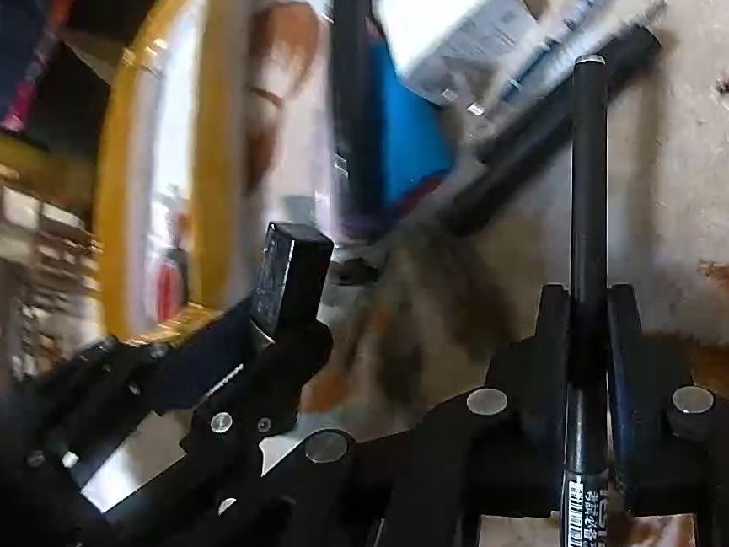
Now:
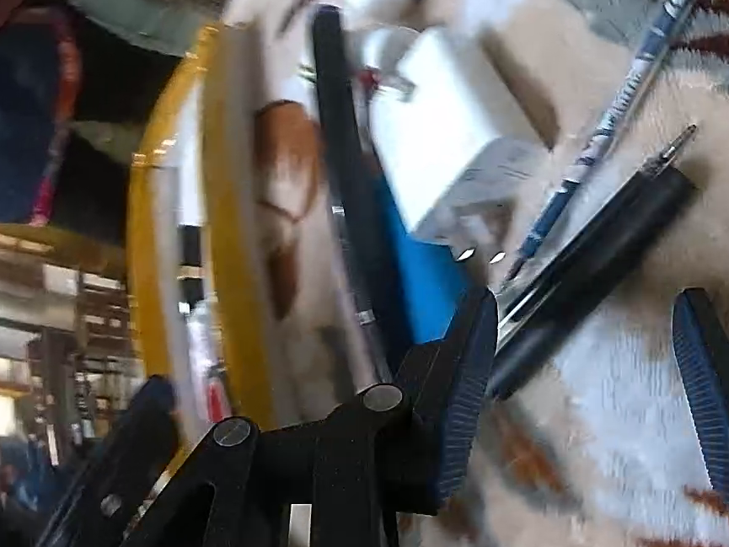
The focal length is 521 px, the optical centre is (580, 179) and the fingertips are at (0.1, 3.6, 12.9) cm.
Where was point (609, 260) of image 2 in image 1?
[578, 107]
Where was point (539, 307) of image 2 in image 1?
[508, 150]
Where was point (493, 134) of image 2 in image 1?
out of view
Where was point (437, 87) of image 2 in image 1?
out of view
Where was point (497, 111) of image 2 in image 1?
out of view
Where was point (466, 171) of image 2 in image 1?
[463, 23]
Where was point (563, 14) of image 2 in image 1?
out of view
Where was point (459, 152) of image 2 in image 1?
[461, 4]
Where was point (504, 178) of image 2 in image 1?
[494, 38]
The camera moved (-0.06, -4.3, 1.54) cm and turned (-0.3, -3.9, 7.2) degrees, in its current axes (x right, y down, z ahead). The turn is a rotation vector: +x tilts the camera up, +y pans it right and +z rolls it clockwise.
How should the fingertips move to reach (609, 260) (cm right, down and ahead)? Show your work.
In image 1: (578, 107)
Lens distortion: small
With the camera's turn undone = (578, 107) rotated by (0.3, 3.9, -7.2) degrees = (604, 103)
Shift in y = 103 − 260 = -157 px
Pixels from centre = 103 − 179 = -76 px
Depth = (focal length × move down − pixels from centre × move ahead) ÷ shift = (521 × (-4.3) − (-76) × 1.54) ÷ (-157) = (-2240.3 − (-117.04)) ÷ (-157) = -2123.26 ÷ (-157) = 13.5 cm
Right of the camera = (x − centre x) × depth ÷ focal length = (609 − 580) × 13.5 ÷ 521 = 0.8 cm
Down from the camera = (y − centre y) × depth ÷ focal length = (260 − 179) × 13.5 ÷ 521 = 2.1 cm
From the fingertips = (right, down, depth) − fingertips = (0.8, 2.1, 13.5) − (0.1, 3.6, 12.9) = (0.7, -1.5, 0.6) cm
Between the fingers? maybe
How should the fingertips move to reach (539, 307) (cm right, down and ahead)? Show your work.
In image 1: (508, 150)
Lens distortion: small
With the camera's turn undone = (508, 150) rotated by (0.3, 3.9, -7.2) degrees = (541, 154)
Shift in y = 154 − 307 = -153 px
Pixels from centre = 154 − 179 = -25 px
Depth = (focal length × move down − pixels from centre × move ahead) ÷ shift = (521 × (-4.3) − (-25) × 1.54) ÷ (-153) = (-2240.3 − (-38.5)) ÷ (-153) = -2201.8 ÷ (-153) = 14.4 cm
Right of the camera = (x − centre x) × depth ÷ focal length = (539 − 580) × 14.4 ÷ 521 = -1.1 cm
Down from the camera = (y − centre y) × depth ÷ focal length = (307 − 179) × 14.4 ÷ 521 = 3.5 cm
From the fingertips = (right, down, depth) − fingertips = (-1.1, 3.5, 14.4) − (0.1, 3.6, 12.9) = (-1.2, -0.1, 1.5) cm
Between the fingers? maybe
